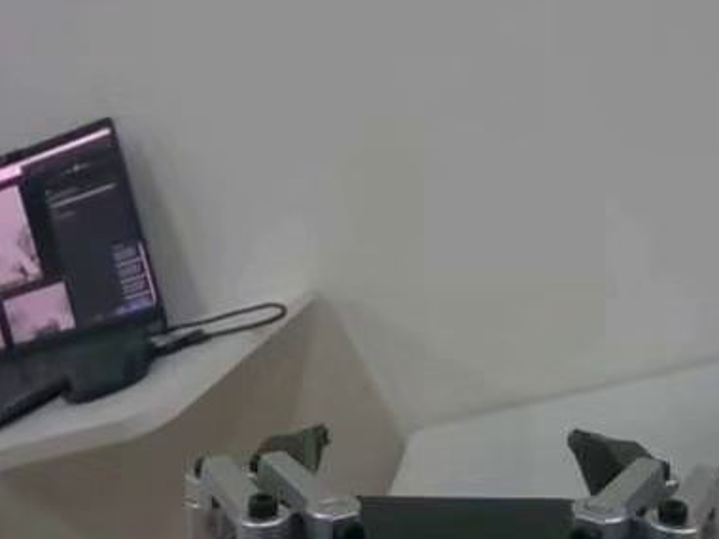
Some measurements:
Q: What is the distance between the camera and the spot at pixel column 504, row 258?
A: Roughly 69.0 centimeters.
Q: Please determine whether the spot at pixel column 125, row 428 is closer to the camera than the spot at pixel column 489, row 48. Yes or no?
A: Yes.
Q: What's the range from the camera to the spot at pixel column 388, row 8?
A: Roughly 67.3 centimeters.
Q: Guess how far the spot at pixel column 398, row 411 is from the lens.
A: Roughly 75.9 centimeters.
Q: Quick one: depth of the spot at pixel column 193, row 235?
A: Roughly 78.4 centimeters.
